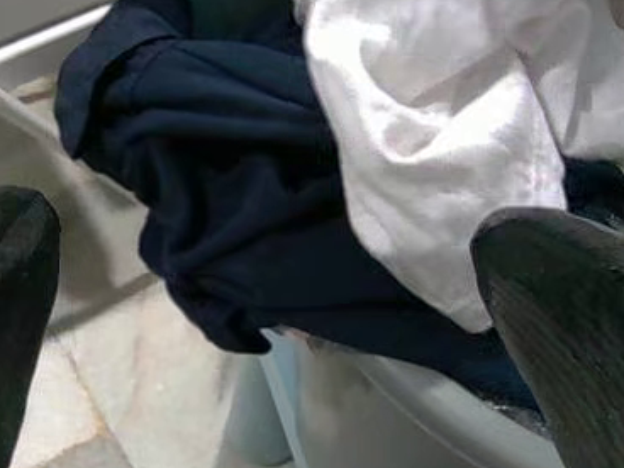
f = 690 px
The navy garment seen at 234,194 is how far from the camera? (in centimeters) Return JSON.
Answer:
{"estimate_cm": 25.7}
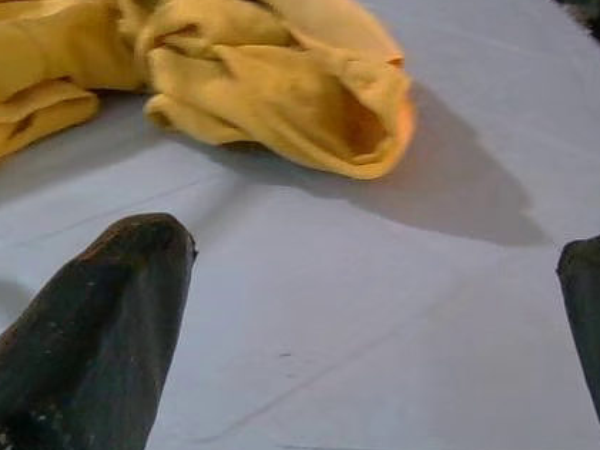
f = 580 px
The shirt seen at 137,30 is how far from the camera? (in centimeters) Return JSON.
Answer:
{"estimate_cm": 28.8}
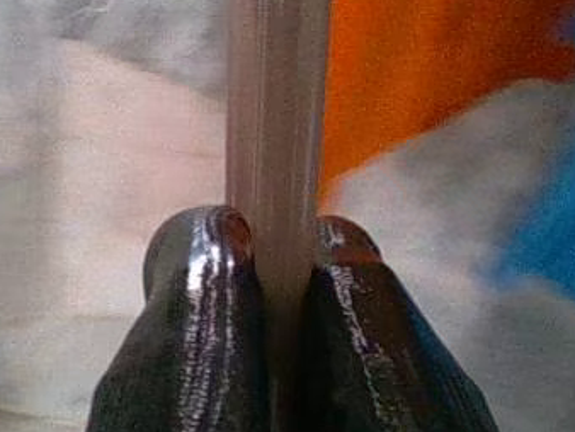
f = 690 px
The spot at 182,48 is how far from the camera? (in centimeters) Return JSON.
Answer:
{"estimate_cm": 93.2}
